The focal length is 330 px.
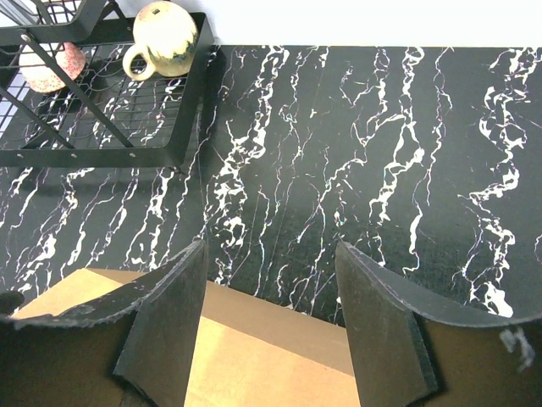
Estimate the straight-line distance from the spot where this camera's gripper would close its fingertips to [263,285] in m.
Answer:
0.271

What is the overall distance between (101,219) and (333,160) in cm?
35.8

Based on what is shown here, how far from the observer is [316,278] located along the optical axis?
0.397 metres

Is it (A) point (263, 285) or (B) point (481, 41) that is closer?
(A) point (263, 285)

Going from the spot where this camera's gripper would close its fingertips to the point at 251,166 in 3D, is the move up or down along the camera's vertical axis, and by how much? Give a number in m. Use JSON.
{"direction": "up", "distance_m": 0.077}

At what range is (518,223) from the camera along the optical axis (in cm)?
36.8

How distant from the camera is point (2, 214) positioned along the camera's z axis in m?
0.556

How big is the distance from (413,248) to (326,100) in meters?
0.246

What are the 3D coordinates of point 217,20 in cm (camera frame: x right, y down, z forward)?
(-9.8, -31.8, 56.3)

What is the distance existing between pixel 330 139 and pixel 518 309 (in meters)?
0.293

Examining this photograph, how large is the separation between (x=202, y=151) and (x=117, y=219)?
0.538 feet

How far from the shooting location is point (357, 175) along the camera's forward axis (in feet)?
1.422

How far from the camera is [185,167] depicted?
0.503 meters

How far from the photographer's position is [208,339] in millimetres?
204

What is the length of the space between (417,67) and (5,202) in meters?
0.703

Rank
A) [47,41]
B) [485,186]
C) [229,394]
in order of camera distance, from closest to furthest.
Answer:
[229,394]
[47,41]
[485,186]

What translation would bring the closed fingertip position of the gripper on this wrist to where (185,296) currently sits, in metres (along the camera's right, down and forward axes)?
(-0.028, 0.011, -0.038)

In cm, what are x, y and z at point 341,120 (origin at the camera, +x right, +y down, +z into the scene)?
(9.5, -12.2, 47.0)

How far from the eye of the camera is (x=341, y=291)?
0.448 ft

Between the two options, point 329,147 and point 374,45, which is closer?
point 329,147

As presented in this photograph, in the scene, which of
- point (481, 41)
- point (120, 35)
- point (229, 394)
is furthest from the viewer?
point (120, 35)

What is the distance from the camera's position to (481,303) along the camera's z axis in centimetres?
34.8

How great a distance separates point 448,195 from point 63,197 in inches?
22.61

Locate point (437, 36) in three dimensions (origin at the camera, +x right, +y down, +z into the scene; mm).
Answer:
(238, -250, 480)

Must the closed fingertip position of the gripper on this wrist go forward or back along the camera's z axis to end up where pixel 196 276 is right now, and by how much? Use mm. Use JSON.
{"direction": "back", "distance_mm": 23}

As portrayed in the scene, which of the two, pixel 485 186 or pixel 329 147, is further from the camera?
pixel 329 147

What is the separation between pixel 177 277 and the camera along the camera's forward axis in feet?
0.337
